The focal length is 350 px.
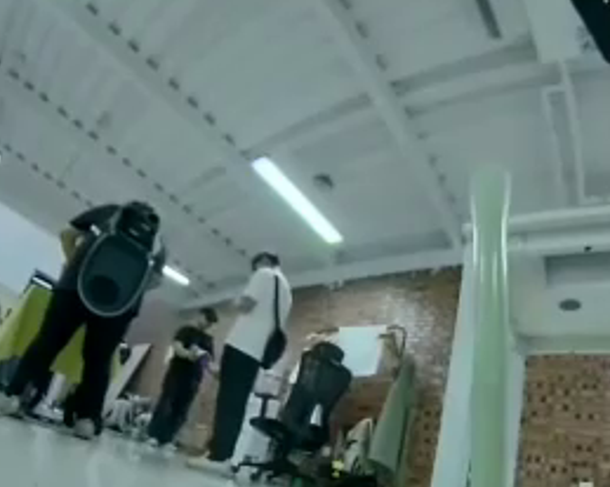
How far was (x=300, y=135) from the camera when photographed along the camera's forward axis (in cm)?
359.0

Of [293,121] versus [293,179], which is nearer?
[293,121]

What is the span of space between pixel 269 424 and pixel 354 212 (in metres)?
2.544

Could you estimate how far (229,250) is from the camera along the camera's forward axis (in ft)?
18.575

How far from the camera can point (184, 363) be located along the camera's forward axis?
3493 millimetres

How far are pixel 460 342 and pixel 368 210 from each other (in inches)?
137.03

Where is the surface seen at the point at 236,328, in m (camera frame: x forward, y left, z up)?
(2.443, 0.478, -0.555)

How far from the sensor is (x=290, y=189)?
3.559 meters

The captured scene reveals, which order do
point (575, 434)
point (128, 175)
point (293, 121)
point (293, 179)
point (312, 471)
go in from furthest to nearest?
point (128, 175)
point (293, 179)
point (293, 121)
point (312, 471)
point (575, 434)

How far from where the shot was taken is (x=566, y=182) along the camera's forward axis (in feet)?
8.887

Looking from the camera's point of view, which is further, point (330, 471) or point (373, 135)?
point (373, 135)

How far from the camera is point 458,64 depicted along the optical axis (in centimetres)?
253.2

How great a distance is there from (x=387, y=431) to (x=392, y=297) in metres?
1.764

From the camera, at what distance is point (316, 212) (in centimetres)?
372.4

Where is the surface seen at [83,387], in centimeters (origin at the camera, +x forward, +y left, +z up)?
(178.6, 125.3, -68.1)

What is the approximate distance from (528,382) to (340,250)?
2940mm

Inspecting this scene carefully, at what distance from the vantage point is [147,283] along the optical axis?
2000mm

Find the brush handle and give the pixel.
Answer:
[488,372]
